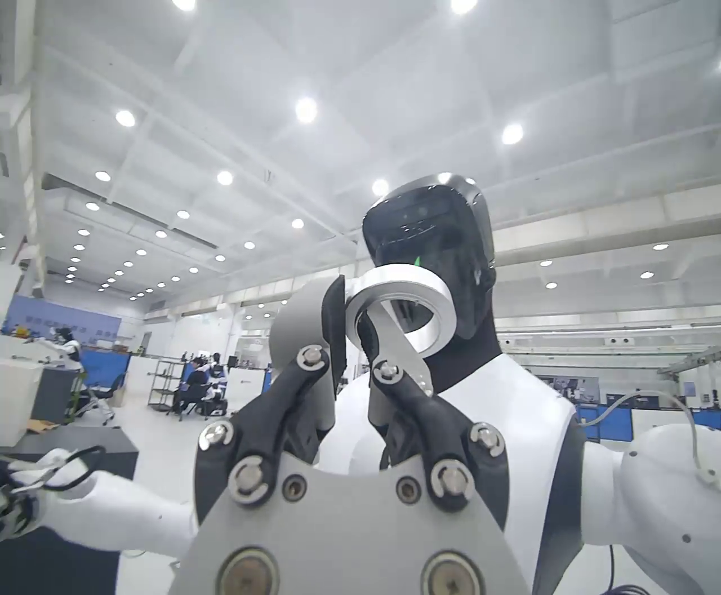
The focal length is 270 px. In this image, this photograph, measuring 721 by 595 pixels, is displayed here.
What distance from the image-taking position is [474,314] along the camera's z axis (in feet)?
1.151

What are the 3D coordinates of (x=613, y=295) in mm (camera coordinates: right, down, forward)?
(5050, -116, 4918)

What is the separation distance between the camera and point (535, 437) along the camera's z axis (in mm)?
236

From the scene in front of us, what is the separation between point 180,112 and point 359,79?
2428mm

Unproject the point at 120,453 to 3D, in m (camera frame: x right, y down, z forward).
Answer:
(-0.738, 0.483, 0.805)

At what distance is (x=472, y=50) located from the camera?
245.6 cm

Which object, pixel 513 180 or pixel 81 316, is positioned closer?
pixel 513 180

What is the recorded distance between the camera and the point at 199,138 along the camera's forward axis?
369.9cm

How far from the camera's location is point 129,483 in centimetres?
43.6

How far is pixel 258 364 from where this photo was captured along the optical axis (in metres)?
6.659

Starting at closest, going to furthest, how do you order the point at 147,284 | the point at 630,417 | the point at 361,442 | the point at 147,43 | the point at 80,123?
the point at 361,442 < the point at 147,43 < the point at 80,123 < the point at 630,417 < the point at 147,284

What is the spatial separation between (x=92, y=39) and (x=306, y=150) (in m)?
2.744

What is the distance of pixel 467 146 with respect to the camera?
3360mm

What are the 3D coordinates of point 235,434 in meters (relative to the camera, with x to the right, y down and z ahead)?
(-0.031, 0.036, 0.071)

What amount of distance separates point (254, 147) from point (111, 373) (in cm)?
401.6

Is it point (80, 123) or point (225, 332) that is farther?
point (225, 332)

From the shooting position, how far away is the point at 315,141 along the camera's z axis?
363.5 centimetres

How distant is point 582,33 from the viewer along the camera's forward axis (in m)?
2.106

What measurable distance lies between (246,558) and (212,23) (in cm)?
408.0

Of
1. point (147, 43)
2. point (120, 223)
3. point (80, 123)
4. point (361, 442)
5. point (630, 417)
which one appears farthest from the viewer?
point (120, 223)

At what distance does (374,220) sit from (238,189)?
4.944 meters

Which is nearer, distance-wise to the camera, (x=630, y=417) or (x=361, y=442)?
(x=361, y=442)

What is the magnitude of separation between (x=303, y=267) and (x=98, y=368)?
13.831 ft
